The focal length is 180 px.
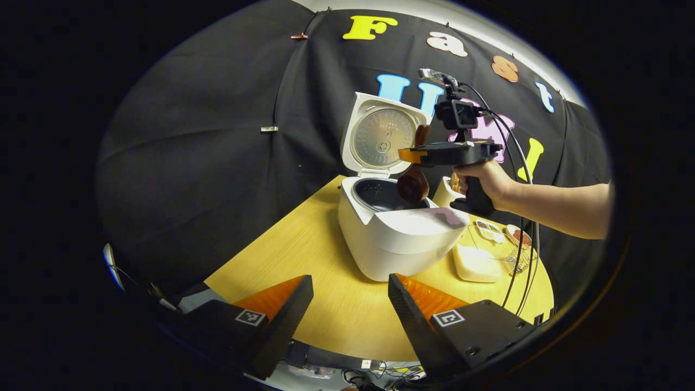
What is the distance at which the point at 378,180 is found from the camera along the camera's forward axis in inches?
19.77

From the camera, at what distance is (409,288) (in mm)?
113

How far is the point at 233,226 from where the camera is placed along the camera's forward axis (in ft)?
2.448

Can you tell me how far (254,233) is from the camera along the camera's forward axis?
90.2 centimetres

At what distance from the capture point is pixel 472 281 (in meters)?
0.346

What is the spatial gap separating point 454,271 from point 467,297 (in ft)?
0.335

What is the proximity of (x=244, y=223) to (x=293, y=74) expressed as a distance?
3.103ft

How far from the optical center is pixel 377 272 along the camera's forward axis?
30.8cm

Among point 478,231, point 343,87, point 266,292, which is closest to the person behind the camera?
point 266,292

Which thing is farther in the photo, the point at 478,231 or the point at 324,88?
the point at 324,88

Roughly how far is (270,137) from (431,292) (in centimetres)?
95.1

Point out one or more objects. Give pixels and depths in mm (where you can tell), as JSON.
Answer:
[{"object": "wooden spoon", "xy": [412, 187]}, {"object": "dark inner pot", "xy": [380, 194], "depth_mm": 536}, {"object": "wooden table", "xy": [304, 255], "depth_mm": 380}, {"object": "white rice cooker", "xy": [391, 239], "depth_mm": 260}]

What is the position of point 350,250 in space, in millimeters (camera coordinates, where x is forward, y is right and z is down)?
(391, 2, 134)

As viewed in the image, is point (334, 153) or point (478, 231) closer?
point (478, 231)

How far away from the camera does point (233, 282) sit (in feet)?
0.849

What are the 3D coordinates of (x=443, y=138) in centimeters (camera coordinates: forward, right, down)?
(66.9, 43.5, -32.2)

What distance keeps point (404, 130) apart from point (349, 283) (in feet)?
1.506

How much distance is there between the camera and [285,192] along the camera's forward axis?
938mm
